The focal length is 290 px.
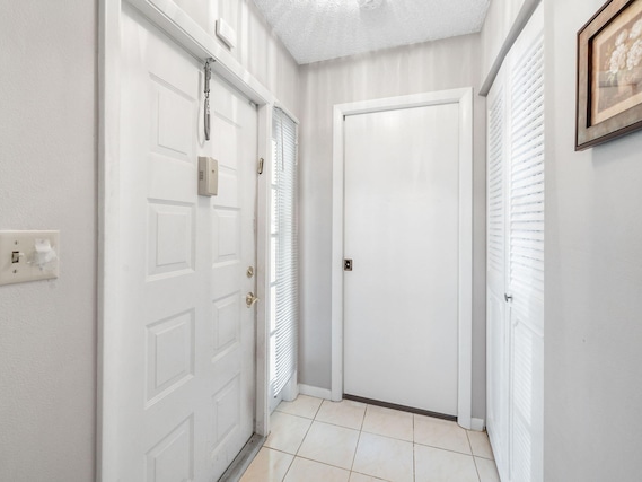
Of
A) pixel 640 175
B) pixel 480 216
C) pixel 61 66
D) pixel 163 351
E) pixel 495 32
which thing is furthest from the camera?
pixel 480 216

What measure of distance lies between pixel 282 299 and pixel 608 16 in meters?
1.85

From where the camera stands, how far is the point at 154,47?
3.38ft

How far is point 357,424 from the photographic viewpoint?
1876mm

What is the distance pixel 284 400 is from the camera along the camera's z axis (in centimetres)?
213

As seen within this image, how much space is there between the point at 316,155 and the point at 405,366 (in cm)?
163

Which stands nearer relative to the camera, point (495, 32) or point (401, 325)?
point (495, 32)

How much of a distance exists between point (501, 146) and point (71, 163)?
5.70 ft

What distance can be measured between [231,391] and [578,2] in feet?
6.45

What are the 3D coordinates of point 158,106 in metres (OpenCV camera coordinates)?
(-0.59, -0.49, 1.05)

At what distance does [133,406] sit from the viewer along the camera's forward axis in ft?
3.18

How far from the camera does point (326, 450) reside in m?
1.65

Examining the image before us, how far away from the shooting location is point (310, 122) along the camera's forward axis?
219 centimetres

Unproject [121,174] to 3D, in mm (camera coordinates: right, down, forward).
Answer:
(-626, -208, 909)

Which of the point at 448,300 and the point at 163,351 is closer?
the point at 163,351

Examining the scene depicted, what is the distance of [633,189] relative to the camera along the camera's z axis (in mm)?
595

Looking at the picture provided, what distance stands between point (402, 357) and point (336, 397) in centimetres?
56

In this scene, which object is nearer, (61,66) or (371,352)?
(61,66)

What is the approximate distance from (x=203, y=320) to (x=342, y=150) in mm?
1467

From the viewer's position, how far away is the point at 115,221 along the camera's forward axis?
839mm

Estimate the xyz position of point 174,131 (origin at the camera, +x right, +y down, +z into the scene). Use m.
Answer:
(-0.57, -0.42, 1.12)

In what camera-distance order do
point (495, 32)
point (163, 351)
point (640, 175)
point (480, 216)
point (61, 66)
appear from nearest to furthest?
point (640, 175) < point (61, 66) < point (163, 351) < point (495, 32) < point (480, 216)

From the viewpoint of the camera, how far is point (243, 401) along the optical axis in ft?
5.35
